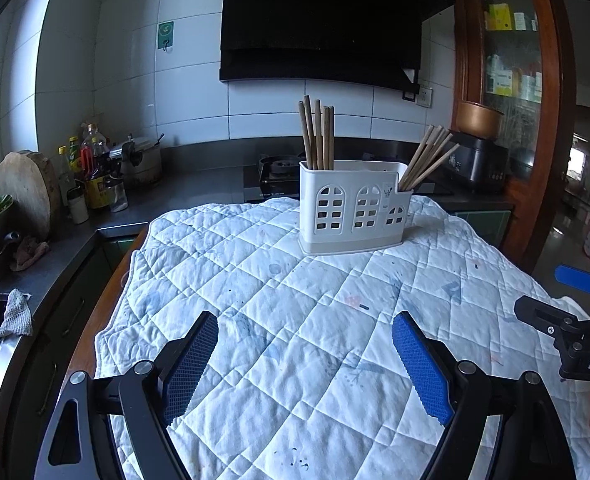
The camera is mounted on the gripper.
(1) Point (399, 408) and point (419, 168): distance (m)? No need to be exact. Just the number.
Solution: 0.34
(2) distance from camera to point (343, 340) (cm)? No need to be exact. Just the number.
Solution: 27
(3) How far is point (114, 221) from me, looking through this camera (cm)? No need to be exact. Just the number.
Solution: 60
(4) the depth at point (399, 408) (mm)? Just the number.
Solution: 187
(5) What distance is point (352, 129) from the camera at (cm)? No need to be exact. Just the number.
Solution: 110
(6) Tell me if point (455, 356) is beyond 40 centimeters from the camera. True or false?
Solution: false
